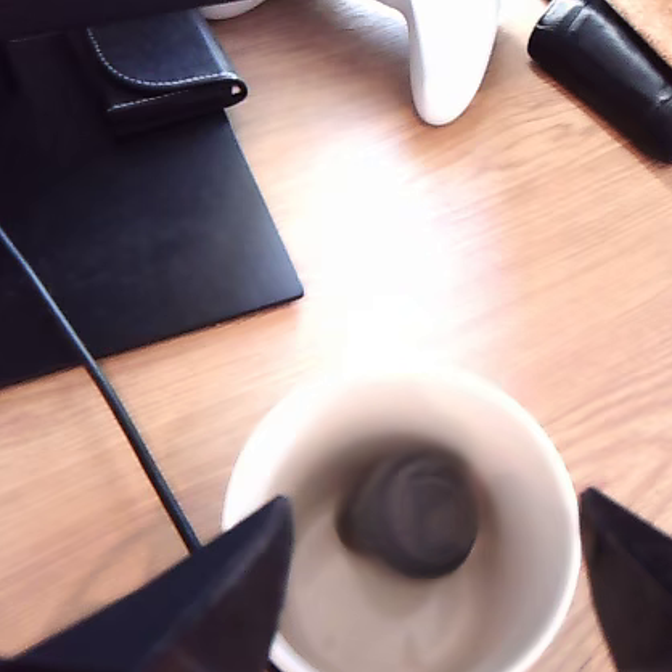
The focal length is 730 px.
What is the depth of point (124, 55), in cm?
31.9
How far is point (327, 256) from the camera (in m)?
0.305
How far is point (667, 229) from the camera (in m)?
0.332
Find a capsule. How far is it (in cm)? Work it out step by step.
Location: (409, 513)
Opposite edges: (354, 477), (474, 539)
Size in the image = sqrt((474 - 354)^2 + (539 - 477)^2) = 135 px
Real size: about 4.0 cm
Depth = focal length * real size / size in the image = 730 * 4.0 / 135 = 21.6 cm
